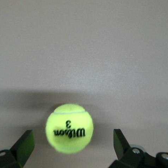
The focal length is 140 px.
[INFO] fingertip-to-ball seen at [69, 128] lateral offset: 5 mm left
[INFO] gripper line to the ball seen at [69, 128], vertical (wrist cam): 4 mm up
